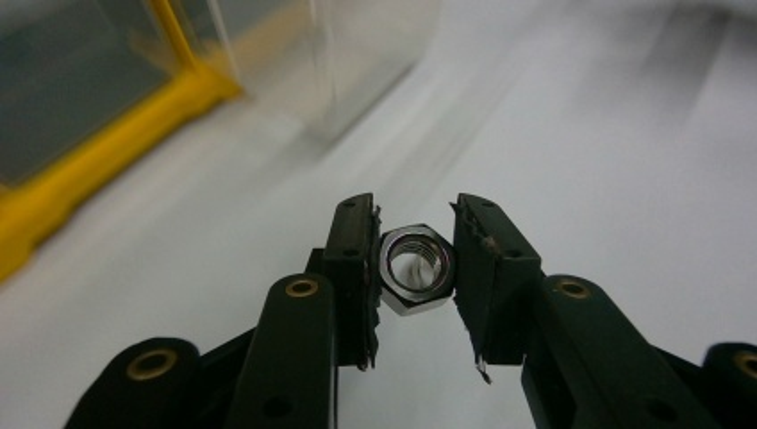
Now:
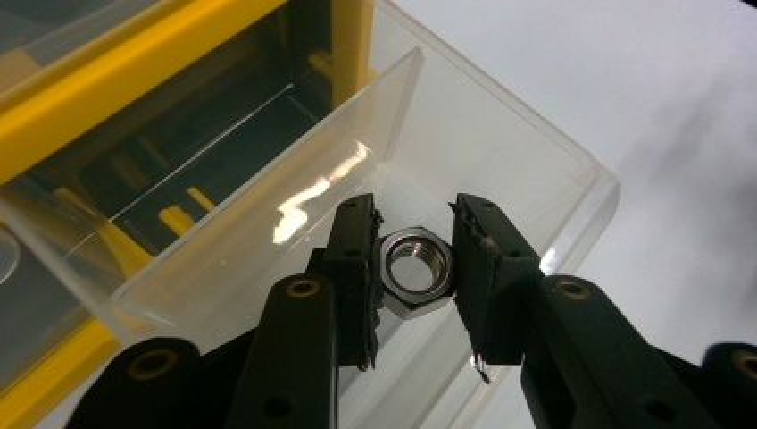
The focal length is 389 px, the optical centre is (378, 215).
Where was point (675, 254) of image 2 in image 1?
[582, 61]
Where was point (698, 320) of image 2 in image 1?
[604, 94]
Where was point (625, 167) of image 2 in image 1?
[539, 19]
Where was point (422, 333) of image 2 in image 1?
[397, 117]
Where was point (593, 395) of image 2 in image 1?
on the gripper
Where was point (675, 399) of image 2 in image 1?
on the gripper
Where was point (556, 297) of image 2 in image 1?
on the gripper
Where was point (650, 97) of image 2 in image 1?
out of view
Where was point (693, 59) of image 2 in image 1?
out of view
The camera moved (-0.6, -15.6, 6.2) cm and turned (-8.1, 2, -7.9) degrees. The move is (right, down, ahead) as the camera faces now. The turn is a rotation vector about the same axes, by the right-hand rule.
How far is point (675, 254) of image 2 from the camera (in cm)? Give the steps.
Same point in image 1: (582, 61)
Lens distortion: small
With the camera's turn undone = (582, 61) rotated by (8.1, -2, 7.9) degrees = (601, 28)
Disparity in y = 28 - 254 = -226 px
Pixels from centre = 28 - 215 = -187 px
Depth = (focal length * move down - pixels from centre * move ahead) / disparity = (389 * (-15.6) - (-187) * 6.2) / (-226) = (-6068.4 - (-1159.4)) / (-226) = -4909 / (-226) = 21.7 cm
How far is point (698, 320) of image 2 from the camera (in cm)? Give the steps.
Same point in image 1: (604, 94)
Lens distortion: small
With the camera's turn undone = (604, 94) rotated by (8.1, -2, 7.9) degrees = (615, 67)
Disparity in y = 67 - 320 = -253 px
Pixels from centre = 67 - 215 = -148 px
Depth = (focal length * move down - pixels from centre * move ahead) / disparity = (389 * (-15.6) - (-148) * 6.2) / (-253) = (-6068.4 - (-917.6)) / (-253) = -5150.8 / (-253) = 20.4 cm
